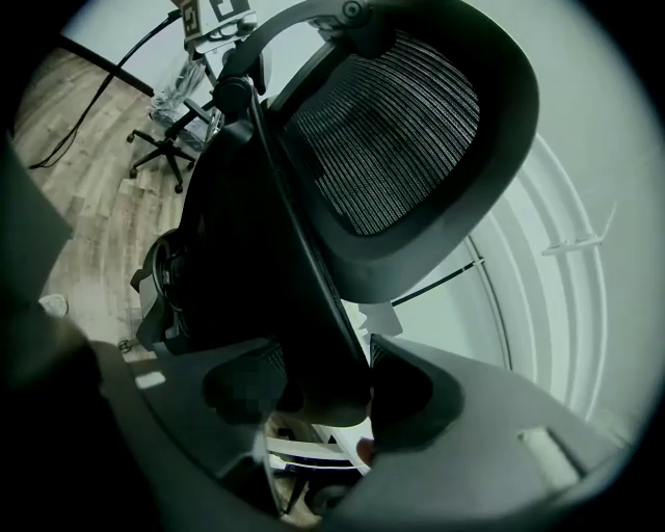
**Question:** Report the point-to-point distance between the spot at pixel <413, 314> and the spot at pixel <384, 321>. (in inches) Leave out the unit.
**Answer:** 15.4

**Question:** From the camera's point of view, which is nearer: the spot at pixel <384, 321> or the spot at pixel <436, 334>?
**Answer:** spot at pixel <384, 321>

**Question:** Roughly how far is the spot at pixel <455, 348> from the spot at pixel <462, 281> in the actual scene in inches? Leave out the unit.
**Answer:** 21.5

